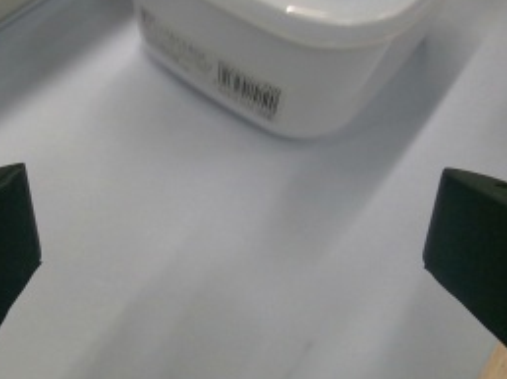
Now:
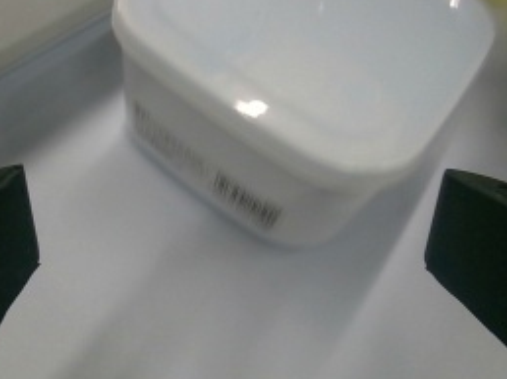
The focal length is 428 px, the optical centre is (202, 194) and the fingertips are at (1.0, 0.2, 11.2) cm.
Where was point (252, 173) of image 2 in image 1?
[249, 55]
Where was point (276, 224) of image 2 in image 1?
[278, 109]
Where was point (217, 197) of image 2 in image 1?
[221, 92]
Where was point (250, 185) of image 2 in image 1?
[250, 69]
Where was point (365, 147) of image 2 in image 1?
[357, 4]
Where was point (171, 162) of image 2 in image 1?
[179, 64]
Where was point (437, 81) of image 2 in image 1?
out of view
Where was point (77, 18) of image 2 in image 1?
out of view
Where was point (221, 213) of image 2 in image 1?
[228, 109]
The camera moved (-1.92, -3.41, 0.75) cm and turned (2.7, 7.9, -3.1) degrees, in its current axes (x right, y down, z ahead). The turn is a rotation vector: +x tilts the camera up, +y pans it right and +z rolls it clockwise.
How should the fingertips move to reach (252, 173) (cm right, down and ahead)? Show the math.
In image 1: (249, 55)
Lens distortion: small
Without the rotation = (249, 55) rotated by (-2.7, -7.9, 3.1) degrees = (196, 79)
Parallax in y = 79 - 173 = -94 px
Pixels from centre = 79 - 194 = -115 px
Depth = (focal length · move down - pixels from centre · move ahead) / parallax = (428 · (-3.41) - (-115) · 0.75) / (-94) = (-1459.48 - (-86.25)) / (-94) = -1373.23 / (-94) = 14.6 cm
Right of the camera = (x - centre x) · depth / focal length = (252 - 202) · 14.6 / 428 = 1.7 cm
Down from the camera = (y - centre y) · depth / focal length = (173 - 194) · 14.6 / 428 = -0.7 cm
Offset = (right, down, depth) - fingertips = (1.7, -0.7, 14.6) - (1.0, 0.2, 11.2) = (0.7, -0.9, 3.4) cm
Between the fingers? no
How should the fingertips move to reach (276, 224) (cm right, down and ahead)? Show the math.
In image 1: (278, 109)
Lens distortion: small
Without the rotation = (278, 109) rotated by (-2.7, -7.9, 3.1) degrees = (222, 133)
Parallax in y = 133 - 224 = -91 px
Pixels from centre = 133 - 194 = -61 px
Depth = (focal length · move down - pixels from centre · move ahead) / parallax = (428 · (-3.41) - (-61) · 0.75) / (-91) = (-1459.48 - (-45.75)) / (-91) = -1413.73 / (-91) = 15.5 cm
Right of the camera = (x - centre x) · depth / focal length = (276 - 202) · 15.5 / 428 = 2.7 cm
Down from the camera = (y - centre y) · depth / focal length = (224 - 194) · 15.5 / 428 = 1.1 cm
Offset = (right, down, depth) - fingertips = (2.7, 1.1, 15.5) - (1.0, 0.2, 11.2) = (1.7, 0.9, 4.3) cm
Between the fingers? no
